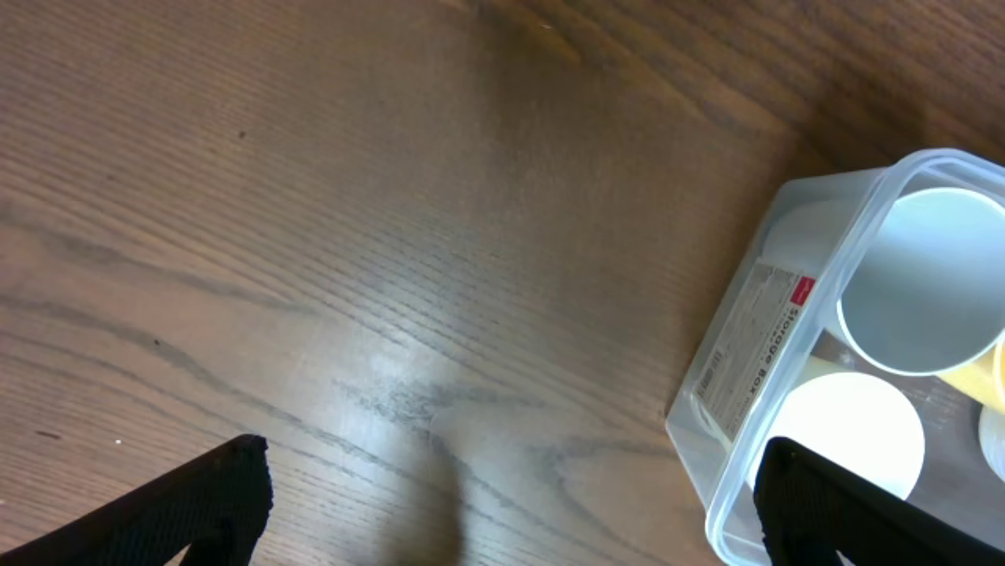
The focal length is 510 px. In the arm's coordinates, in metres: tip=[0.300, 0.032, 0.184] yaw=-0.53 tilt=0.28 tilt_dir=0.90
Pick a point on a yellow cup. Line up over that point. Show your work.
Yellow cup: at (979, 379)
Where the gripper would land: (491, 282)
Gap right in the image ~ 0.212 m
Gap up in the image ~ -0.029 m
Image right, in the arm's axes = (cos(yaw), sin(yaw)) = (cos(-0.53), sin(-0.53)) = (0.863, -0.506)
Image up, in the arm's axes = (-sin(yaw), cos(yaw)) = (0.506, 0.863)
Move = gap right * image right + gap up * image up = 0.212 * (0.863, -0.506) + (-0.029) * (0.506, 0.863) = (0.168, -0.132) m
Goal = tip + move = (0.300, 0.032) + (0.168, -0.132) = (0.468, -0.100) m
Distance to move = sqrt(0.168**2 + (-0.132)**2) = 0.214 m
Lined up before moving (within 0.02 m)? 0.214 >= 0.02, so no
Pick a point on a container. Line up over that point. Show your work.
Container: at (765, 332)
Where the gripper would land: (491, 282)
Gap right in the image ~ 0.122 m
Gap up in the image ~ -0.011 m
Image right, in the arm's axes = (cos(yaw), sin(yaw)) = (cos(-0.53), sin(-0.53)) = (0.863, -0.506)
Image up, in the arm's axes = (-sin(yaw), cos(yaw)) = (0.506, 0.863)
Move = gap right * image right + gap up * image up = 0.122 * (0.863, -0.506) + (-0.011) * (0.506, 0.863) = (0.100, -0.071) m
Goal = tip + move = (0.300, 0.032) + (0.100, -0.071) = (0.400, -0.039) m
Distance to move = sqrt(0.100**2 + (-0.071)**2) = 0.123 m
Lined up before moving (within 0.02 m)? 0.123 >= 0.02, so no
